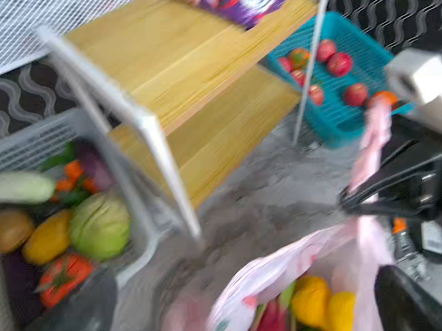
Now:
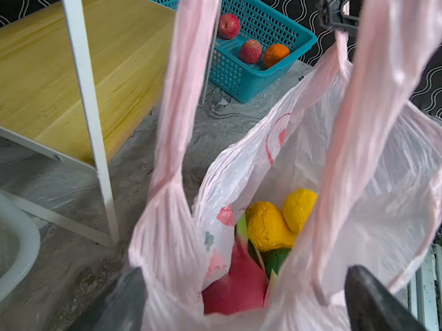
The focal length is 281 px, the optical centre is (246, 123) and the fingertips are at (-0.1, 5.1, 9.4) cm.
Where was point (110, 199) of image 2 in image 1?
[197, 231]
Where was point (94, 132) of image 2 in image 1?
[181, 203]
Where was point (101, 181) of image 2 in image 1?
[189, 223]
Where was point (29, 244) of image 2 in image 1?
[152, 242]
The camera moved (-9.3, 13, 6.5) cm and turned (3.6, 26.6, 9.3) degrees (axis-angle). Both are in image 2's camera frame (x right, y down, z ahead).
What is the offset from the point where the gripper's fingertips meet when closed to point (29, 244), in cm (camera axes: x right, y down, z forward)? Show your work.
Same point in image 1: (152, 242)
Lens distortion: small
Corrected for the turn = (152, 242) rotated by (-3.6, -26.6, -9.3) degrees = (-9, 339)
Shift in y = 339 - 244 = 95 px
Pixels from centre = 339 - 123 = 216 px
Depth = (focal length * move down - pixels from centre * move ahead) / shift = (281 * 13 - 216 * 6.5) / 95 = (3653 - 1404) / 95 = 2249 / 95 = 23.7 cm
Right of the camera ~ -18.3 cm
Down from the camera ~ 9.6 cm
Offset = (right, down, depth) - fingertips = (-18.3, 9.6, 23.7) - (-0.1, 5.1, 9.4) = (-18.2, 4.5, 14.3) cm
If I closed now, would that point be between the fingertips? no
